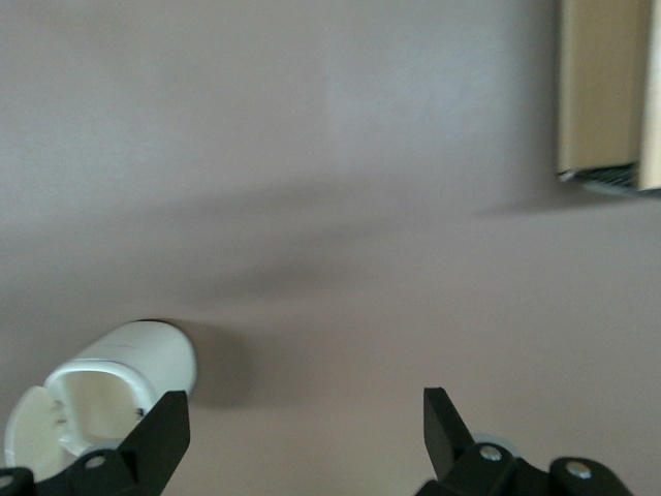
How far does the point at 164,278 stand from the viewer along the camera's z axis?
557 millimetres

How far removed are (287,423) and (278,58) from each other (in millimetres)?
508

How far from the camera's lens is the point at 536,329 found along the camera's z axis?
0.53 metres

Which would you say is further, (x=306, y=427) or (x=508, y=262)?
(x=306, y=427)

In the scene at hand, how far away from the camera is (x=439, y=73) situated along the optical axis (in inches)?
17.96

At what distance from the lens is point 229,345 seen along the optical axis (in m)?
0.58

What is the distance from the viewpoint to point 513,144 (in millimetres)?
469

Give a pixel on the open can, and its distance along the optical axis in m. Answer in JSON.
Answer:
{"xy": [103, 392], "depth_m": 0.462}

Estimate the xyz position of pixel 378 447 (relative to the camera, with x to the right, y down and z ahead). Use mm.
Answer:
(66, 301, 599)

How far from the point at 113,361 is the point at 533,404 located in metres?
0.55

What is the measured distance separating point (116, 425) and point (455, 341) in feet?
1.45

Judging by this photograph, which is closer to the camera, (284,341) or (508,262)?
(508,262)

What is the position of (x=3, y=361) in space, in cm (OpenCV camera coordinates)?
(-52.4, 17.8, 62.3)

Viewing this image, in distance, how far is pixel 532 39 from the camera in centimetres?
43.9

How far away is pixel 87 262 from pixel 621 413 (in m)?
0.78

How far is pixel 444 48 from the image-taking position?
449 mm

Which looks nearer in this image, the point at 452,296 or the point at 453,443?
the point at 453,443

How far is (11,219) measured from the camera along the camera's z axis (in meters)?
0.56
